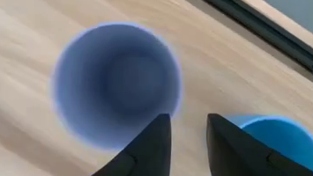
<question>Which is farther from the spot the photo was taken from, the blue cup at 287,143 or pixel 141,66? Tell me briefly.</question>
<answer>Pixel 141,66 is deeper.</answer>
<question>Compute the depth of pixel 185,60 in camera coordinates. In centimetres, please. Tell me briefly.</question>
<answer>Somewhere near 29.7 centimetres.</answer>
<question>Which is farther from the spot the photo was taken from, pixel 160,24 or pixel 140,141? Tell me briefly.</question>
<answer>Pixel 160,24 sits farther back.</answer>
